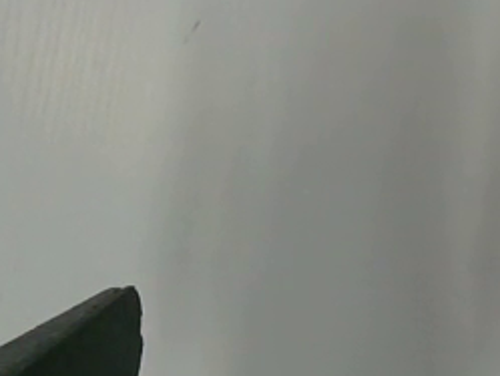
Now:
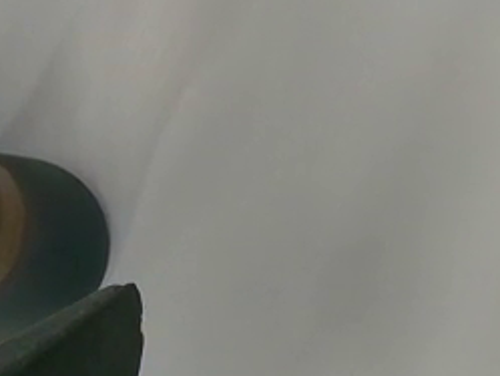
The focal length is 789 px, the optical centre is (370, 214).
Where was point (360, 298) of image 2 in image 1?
[30, 252]
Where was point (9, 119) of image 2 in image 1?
out of view
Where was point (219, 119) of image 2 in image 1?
out of view
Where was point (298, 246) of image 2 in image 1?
out of view
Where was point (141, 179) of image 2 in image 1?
out of view
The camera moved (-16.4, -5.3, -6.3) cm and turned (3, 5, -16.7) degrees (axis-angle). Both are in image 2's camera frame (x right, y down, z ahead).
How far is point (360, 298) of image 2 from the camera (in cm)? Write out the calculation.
In image 1: (30, 252)
Lens distortion: small
Corrected for the turn = (30, 252) rotated by (-3, -5, 16.7) degrees = (-57, 181)
Shift in x = -57 - 360 = -417 px
Pixels from centre = -57 - 370 = -427 px
Depth = (focal length * move right - pixels from centre * move ahead) / shift = (789 * (-16.4) - (-427) * (-6.3)) / (-417) = (-12939.6 - 2690.1) / (-417) = -15629.7 / (-417) = 37.5 cm
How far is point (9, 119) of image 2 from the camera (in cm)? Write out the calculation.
In image 1: out of view, so can't triangulate
Depth ≈ 39.7 cm
